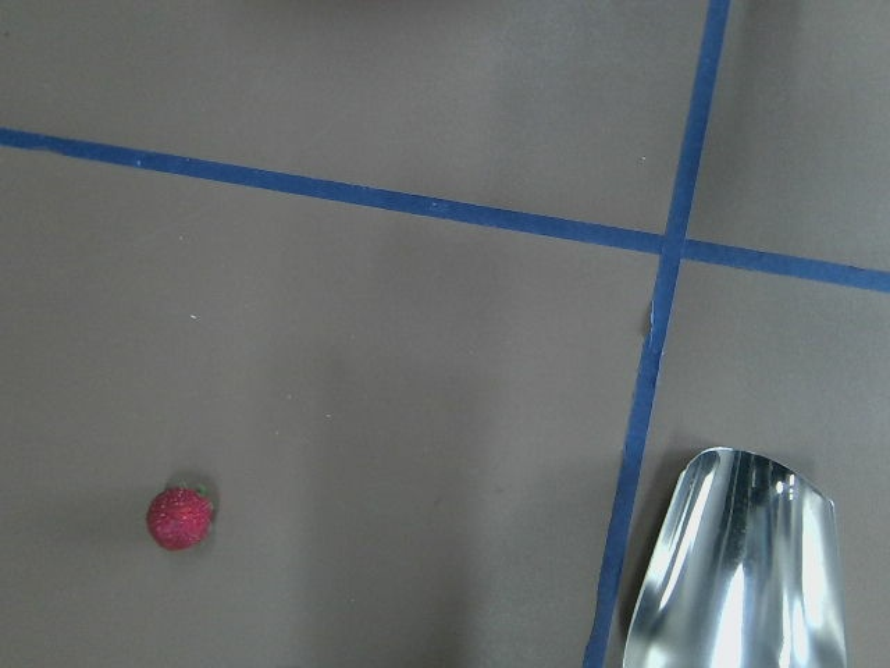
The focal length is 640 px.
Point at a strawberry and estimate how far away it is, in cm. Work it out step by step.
Location: (181, 511)
Edge pixels: (179, 487), (179, 549)
Size in the image = 549 − 487 = 62 px
True size ≈ 3.1 cm
Depth = focal length × true size ÷ size in the image = 640 × 3.1 ÷ 62 = 32.0 cm
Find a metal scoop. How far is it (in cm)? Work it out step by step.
Location: (743, 592)
Edge pixels: (652, 558), (837, 558)
Size in the image = 837 − 652 = 185 px
True size ≈ 8.8 cm
Depth = focal length × true size ÷ size in the image = 640 × 8.8 ÷ 185 = 30.4 cm
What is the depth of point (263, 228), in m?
0.349
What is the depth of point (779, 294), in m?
0.324
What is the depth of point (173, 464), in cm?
35.4
